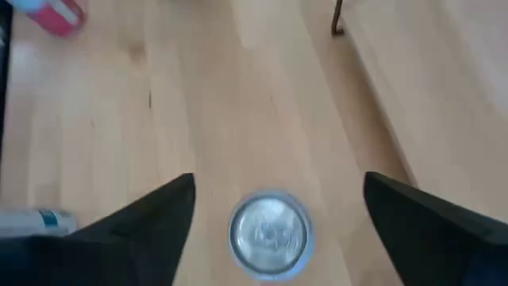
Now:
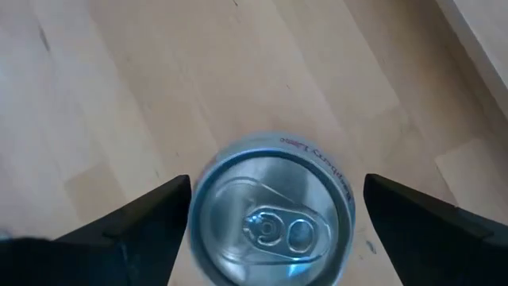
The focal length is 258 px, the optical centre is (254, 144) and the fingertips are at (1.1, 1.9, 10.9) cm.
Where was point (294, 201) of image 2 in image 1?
[283, 224]
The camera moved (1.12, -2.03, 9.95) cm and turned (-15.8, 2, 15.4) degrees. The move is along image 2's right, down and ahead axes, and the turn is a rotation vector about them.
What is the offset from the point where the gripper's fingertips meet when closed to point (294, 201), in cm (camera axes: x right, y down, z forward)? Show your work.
Same point in image 1: (283, 224)
Lens distortion: small
With the camera's turn undone = (283, 224) rotated by (15.8, -2, -15.4) degrees = (283, 142)
Disparity in y = 142 - 201 = -59 px
Pixels from centre = 142 - 144 = -2 px
Depth = (focal length * move down - pixels from centre * move ahead) / disparity = (258 * (-2.03) - (-2) * 9.95) / (-59) = (-523.74 - (-19.9)) / (-59) = -503.84 / (-59) = 8.5 cm
Right of the camera = (x - centre x) * depth / focal length = (294 - 254) * 8.5 / 258 = 1.3 cm
Down from the camera = (y - centre y) * depth / focal length = (201 - 144) * 8.5 / 258 = 1.9 cm
From the fingertips = (right, down, depth) - fingertips = (1.3, 1.9, 8.5) - (1.1, 1.9, 10.9) = (0.2, 0.0, -2.4) cm
Between the fingers? yes
